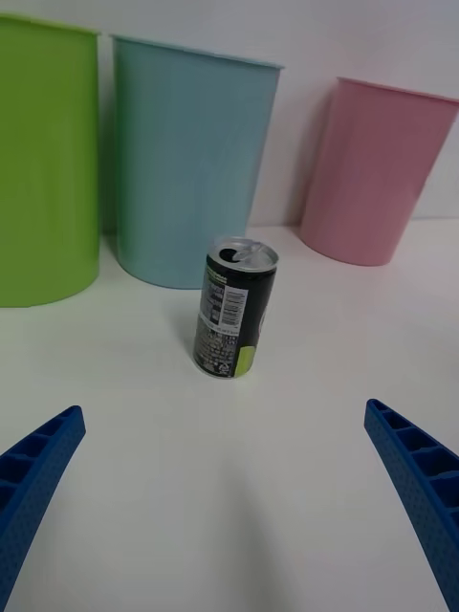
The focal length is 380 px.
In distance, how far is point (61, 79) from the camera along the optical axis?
0.269 metres

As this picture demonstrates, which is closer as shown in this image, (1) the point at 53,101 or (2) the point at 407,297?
(1) the point at 53,101

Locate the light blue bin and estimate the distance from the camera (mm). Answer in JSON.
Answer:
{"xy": [194, 157], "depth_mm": 336}

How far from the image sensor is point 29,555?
0.182 m

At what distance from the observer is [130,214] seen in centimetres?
38.7

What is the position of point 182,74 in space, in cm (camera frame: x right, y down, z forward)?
(-3.7, -18.6, 29.7)

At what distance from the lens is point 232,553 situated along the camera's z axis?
0.645ft

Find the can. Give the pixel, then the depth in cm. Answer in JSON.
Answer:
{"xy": [234, 308], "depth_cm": 27.1}

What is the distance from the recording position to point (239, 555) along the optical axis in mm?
196

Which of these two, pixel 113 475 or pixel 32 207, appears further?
pixel 32 207

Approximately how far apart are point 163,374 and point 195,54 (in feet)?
0.823

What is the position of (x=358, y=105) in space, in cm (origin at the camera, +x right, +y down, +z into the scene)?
(15.8, -24.6, 45.3)

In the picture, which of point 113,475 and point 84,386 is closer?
point 113,475

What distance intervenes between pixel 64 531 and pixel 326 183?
48.8 centimetres

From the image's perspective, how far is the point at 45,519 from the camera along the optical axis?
7.69 inches

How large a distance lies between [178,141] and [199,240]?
0.097 m

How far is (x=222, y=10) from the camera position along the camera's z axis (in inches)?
16.54

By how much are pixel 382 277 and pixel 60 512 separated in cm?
46.8

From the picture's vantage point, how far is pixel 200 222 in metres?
0.374
